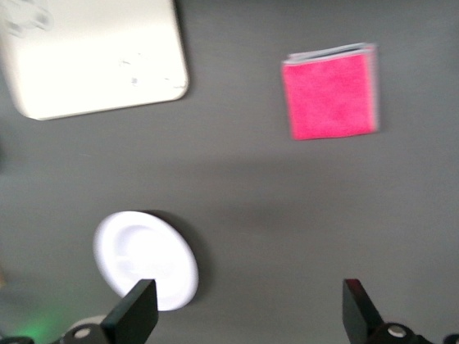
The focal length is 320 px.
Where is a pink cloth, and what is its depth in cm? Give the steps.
Pixel: (331, 101)
Opposite edges: (286, 100), (378, 86)
Apparent size = √((378 − 286)² + (100 − 86)²) = 93 px
Actual size ≈ 13.0 cm
Distance = focal length × actual size ÷ apparent size = 320 × 13.0 ÷ 93 = 44.7 cm
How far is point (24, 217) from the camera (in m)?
0.740
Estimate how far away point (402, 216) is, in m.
0.483
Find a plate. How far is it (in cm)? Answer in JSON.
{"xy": [146, 260], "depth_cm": 65.7}
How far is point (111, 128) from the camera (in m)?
0.592
